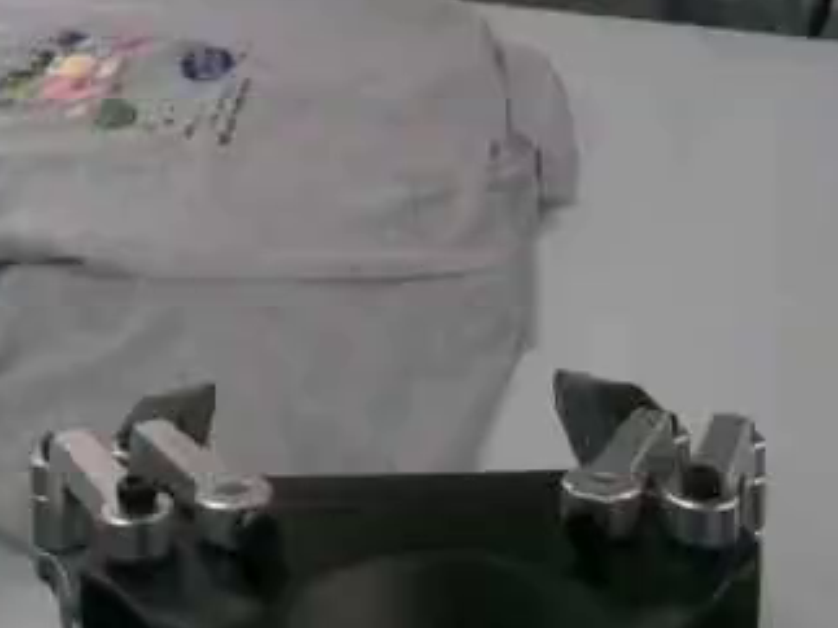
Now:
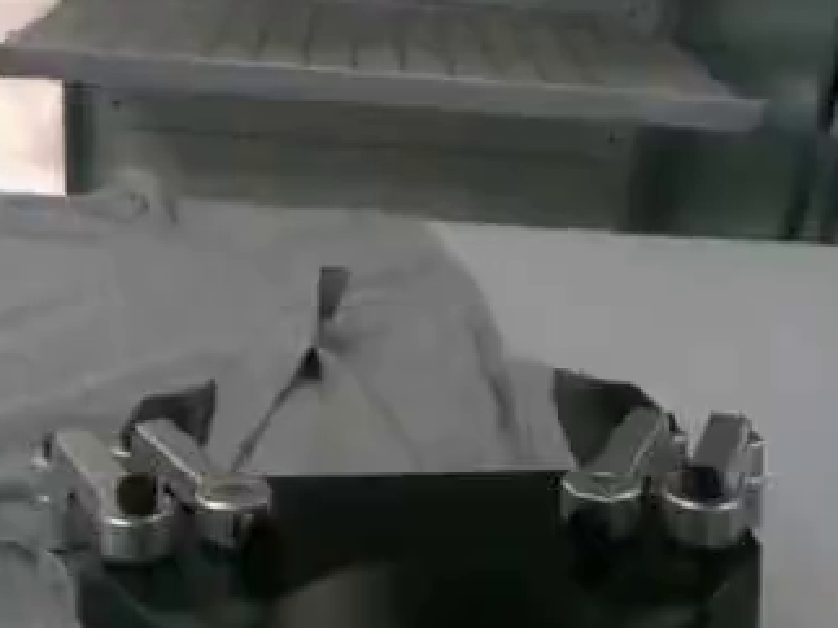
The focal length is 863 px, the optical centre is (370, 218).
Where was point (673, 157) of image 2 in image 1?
hidden
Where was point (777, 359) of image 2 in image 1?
[660, 70]
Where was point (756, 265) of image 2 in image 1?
[671, 35]
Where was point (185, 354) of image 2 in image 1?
[301, 39]
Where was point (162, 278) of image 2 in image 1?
[283, 11]
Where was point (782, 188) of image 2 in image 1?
hidden
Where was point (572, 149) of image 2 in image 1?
hidden
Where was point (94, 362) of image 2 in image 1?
[250, 38]
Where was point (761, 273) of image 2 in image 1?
[672, 38]
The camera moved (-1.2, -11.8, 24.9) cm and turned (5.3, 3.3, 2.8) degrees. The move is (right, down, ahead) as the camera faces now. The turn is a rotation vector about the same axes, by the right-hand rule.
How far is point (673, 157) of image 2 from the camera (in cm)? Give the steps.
Match in image 1: hidden, so can't triangulate
Estimated depth ≈ 131.1 cm
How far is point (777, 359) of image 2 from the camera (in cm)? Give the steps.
Match in image 1: (660, 70)
Lens distortion: small
Corrected for the turn = (660, 70) rotated by (-5.3, -3.3, -2.8) degrees = (597, 141)
Shift in y = 141 - 359 = -218 px
Pixels from centre = 141 - 218 = -77 px
Depth = (focal length · move down - pixels from centre · move ahead) / shift = (863 · (-11.8) - (-77) · 24.9) / (-218) = (-10183.4 - (-1917.3)) / (-218) = -8266.1 / (-218) = 37.9 cm
